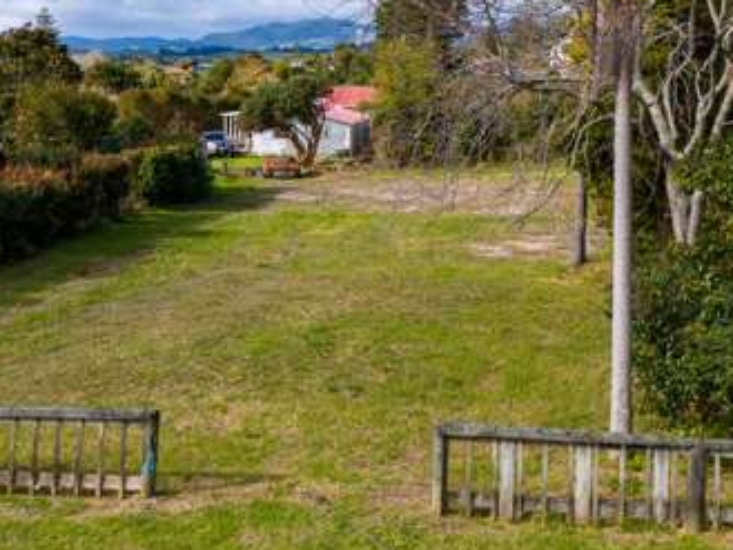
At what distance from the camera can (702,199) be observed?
469 inches

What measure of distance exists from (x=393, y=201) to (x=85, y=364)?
19.1 m

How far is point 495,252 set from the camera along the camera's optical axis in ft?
69.7

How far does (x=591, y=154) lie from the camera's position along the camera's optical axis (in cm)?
1584

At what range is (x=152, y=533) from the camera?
7.43 meters

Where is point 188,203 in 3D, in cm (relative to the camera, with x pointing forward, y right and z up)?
(3048, -554, 222)

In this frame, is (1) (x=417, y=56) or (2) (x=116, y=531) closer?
(2) (x=116, y=531)

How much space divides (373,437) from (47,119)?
72.7 feet

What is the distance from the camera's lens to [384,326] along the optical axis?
14534 mm

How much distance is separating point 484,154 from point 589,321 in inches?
134

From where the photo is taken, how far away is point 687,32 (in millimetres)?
12201

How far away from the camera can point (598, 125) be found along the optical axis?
14.7m

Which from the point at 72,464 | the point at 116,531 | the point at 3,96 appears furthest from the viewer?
the point at 3,96

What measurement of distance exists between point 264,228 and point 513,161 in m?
12.6

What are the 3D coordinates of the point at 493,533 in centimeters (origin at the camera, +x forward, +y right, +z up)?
(748, 94, -191)

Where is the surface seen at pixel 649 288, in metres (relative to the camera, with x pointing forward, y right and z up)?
(9.14, 2.59, -0.11)

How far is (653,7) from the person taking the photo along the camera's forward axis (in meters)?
11.8

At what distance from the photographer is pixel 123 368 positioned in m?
12.3

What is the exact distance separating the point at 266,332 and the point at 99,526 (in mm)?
6753

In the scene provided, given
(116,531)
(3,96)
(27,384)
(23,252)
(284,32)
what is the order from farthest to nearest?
(3,96) > (23,252) > (284,32) > (27,384) > (116,531)

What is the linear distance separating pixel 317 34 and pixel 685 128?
17.3 feet

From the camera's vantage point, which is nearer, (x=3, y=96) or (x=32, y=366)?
(x=32, y=366)

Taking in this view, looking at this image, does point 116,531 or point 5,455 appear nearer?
point 116,531
